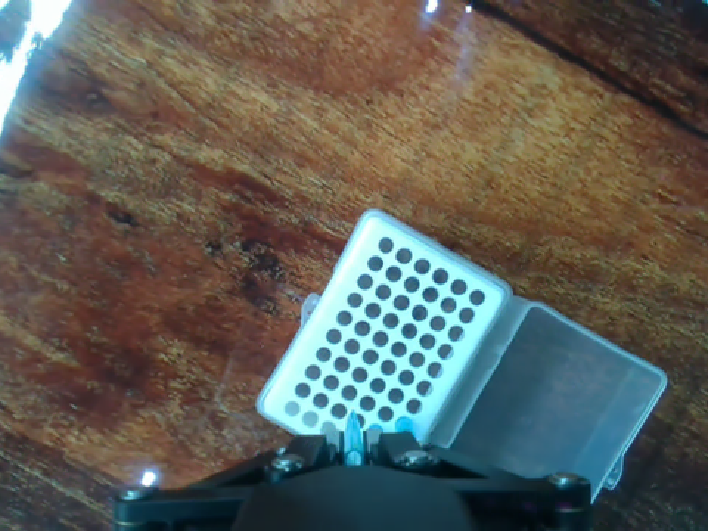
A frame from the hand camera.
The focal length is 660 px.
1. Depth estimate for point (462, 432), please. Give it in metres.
approximately 0.385 m
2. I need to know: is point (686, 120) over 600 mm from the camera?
no
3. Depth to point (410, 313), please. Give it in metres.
approximately 0.333 m
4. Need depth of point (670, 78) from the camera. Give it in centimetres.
approximately 37.9 cm
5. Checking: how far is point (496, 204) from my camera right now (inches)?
approximately 15.2 in
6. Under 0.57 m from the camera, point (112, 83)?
yes
